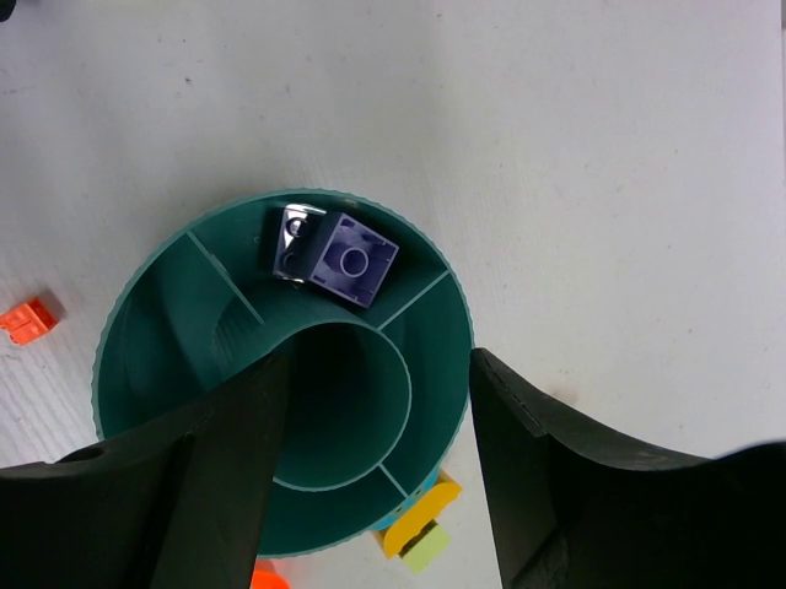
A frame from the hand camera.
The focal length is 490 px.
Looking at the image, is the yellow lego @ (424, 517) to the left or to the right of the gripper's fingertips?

right

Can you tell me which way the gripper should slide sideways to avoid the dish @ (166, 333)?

right

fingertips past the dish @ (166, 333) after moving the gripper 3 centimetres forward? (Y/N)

N

